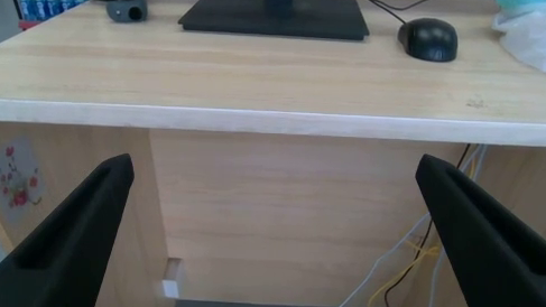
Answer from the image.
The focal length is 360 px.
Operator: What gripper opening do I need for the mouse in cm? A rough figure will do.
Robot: 6
